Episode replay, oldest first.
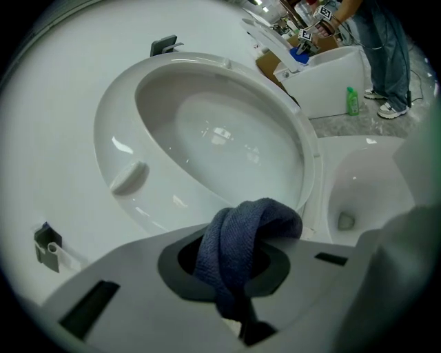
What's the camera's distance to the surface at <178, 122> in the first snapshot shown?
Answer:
Judging by eye, the surface at <178, 122> in the first snapshot shown is 142 millimeters from the camera.
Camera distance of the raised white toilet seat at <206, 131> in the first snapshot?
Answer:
Along the camera's viewing axis, the raised white toilet seat at <206, 131> in the first snapshot is 158 millimeters out.
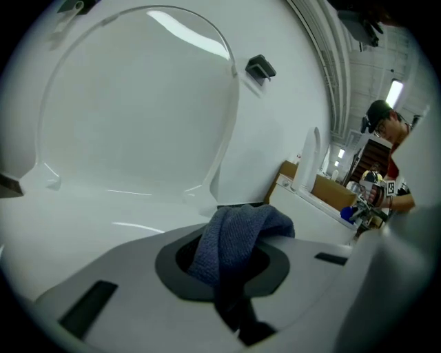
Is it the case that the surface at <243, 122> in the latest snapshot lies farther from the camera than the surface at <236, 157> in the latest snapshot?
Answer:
Nope.
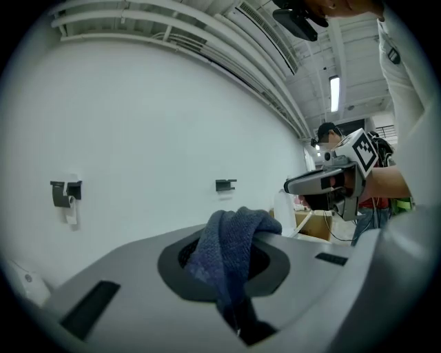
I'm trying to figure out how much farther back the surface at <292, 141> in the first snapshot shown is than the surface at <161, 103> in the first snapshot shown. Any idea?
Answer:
With the surface at <161, 103> in the first snapshot shown set to zero depth, the surface at <292, 141> in the first snapshot shown sits at 104 millimeters.
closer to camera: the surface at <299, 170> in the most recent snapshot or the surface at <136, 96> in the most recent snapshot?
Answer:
In the comparison between the surface at <299, 170> in the most recent snapshot and the surface at <136, 96> in the most recent snapshot, the closer to the camera is the surface at <136, 96> in the most recent snapshot.
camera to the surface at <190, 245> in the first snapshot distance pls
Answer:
In camera coordinates, the surface at <190, 245> in the first snapshot has a depth of 71 millimeters.
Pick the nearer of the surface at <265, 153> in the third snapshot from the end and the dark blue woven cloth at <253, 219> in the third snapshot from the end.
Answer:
Out of the surface at <265, 153> in the third snapshot from the end and the dark blue woven cloth at <253, 219> in the third snapshot from the end, closest to the camera is the dark blue woven cloth at <253, 219> in the third snapshot from the end.
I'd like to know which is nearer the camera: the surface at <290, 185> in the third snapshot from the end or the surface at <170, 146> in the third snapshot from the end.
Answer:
The nearer to the camera, of the surface at <290, 185> in the third snapshot from the end and the surface at <170, 146> in the third snapshot from the end, is the surface at <170, 146> in the third snapshot from the end.
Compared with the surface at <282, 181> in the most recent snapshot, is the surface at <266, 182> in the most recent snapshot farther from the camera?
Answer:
Nope.
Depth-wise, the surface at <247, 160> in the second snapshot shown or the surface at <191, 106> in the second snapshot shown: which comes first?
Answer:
From the camera's viewpoint, the closer of the surface at <247, 160> in the second snapshot shown and the surface at <191, 106> in the second snapshot shown is the surface at <191, 106> in the second snapshot shown.
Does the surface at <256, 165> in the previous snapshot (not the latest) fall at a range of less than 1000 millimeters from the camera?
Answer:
Yep.
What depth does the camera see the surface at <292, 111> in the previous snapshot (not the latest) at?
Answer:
The depth at the surface at <292, 111> in the previous snapshot (not the latest) is 812 millimeters.
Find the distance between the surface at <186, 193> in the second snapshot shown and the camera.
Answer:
Seen from the camera, the surface at <186, 193> in the second snapshot shown lies at a depth of 176 millimeters.
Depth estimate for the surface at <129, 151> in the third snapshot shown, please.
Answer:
The estimated depth of the surface at <129, 151> in the third snapshot shown from the camera is 526 millimeters.
